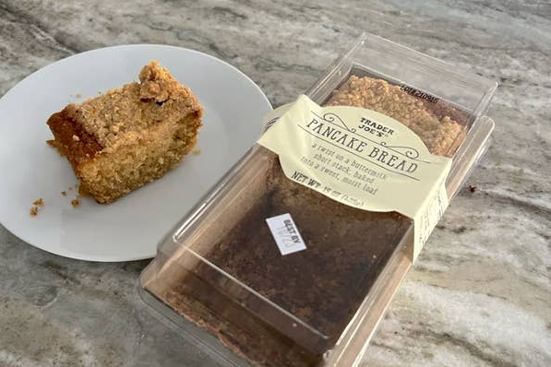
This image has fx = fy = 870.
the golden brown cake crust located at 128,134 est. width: 58 millimeters.
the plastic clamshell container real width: 101 millimeters.
